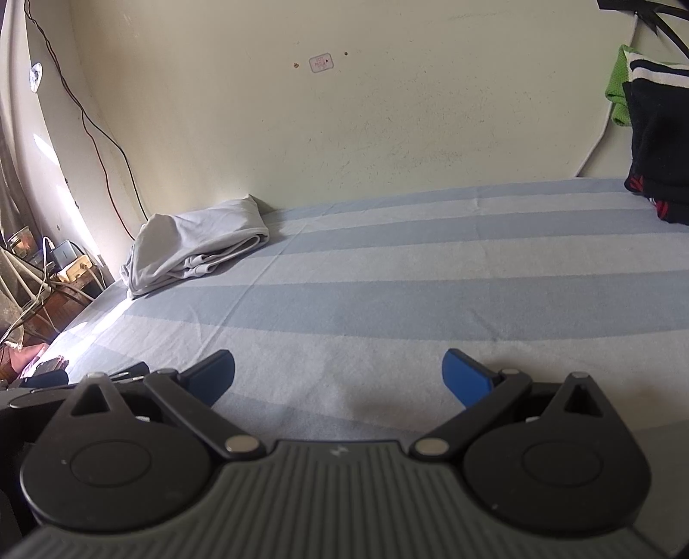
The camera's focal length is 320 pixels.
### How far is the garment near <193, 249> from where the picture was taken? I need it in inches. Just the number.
14.8

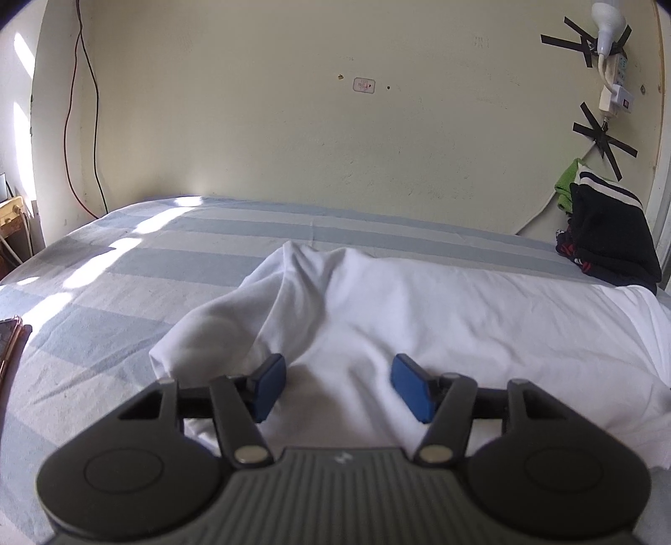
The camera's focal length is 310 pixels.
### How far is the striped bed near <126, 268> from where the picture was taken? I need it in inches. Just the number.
10.0

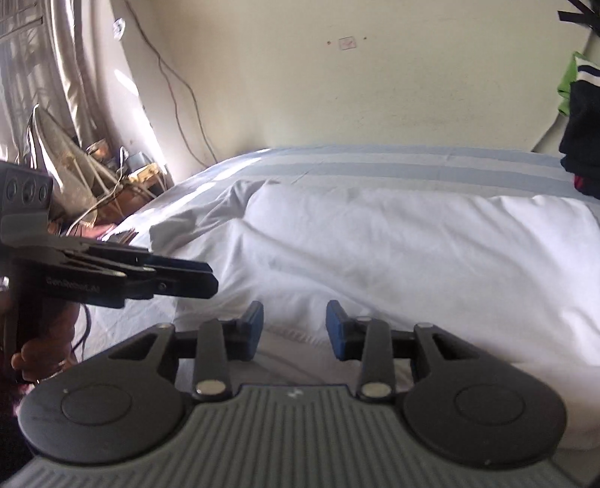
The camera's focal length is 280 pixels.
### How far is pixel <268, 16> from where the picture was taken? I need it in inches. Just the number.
17.2

